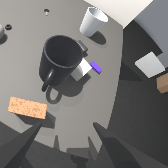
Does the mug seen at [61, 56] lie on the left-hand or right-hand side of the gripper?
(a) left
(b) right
(a) left
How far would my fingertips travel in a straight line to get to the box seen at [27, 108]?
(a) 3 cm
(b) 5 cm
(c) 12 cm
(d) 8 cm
(d) 8 cm
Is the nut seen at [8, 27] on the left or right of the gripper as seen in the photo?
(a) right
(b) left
(b) left
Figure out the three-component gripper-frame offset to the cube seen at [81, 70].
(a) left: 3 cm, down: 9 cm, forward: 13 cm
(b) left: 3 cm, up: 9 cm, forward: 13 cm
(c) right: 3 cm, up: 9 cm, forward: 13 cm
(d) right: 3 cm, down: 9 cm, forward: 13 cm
(c) right: 3 cm, up: 9 cm, forward: 13 cm
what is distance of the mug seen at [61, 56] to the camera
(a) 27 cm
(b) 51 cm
(a) 27 cm
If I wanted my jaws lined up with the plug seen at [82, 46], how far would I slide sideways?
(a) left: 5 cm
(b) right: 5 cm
(b) right: 5 cm
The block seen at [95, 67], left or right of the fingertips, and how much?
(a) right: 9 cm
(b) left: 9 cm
(a) right: 9 cm
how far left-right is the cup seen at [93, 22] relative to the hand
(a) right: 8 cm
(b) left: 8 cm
(a) right: 8 cm
